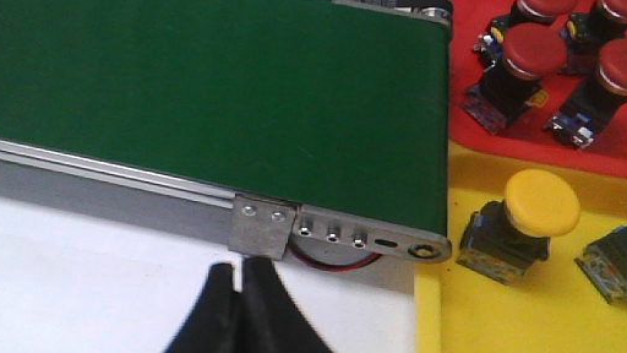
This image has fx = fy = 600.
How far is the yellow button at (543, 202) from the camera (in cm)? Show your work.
Physical size ≈ 3.6 cm
Edges: (506, 202), (578, 202)
Size in pixels = 578 - 506 = 72 px
Depth = focal length · physical size / size in pixels = 600 · 3.6 / 72 = 30.0 cm
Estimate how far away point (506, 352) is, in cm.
34.3
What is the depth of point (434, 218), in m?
0.309
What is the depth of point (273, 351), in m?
0.080
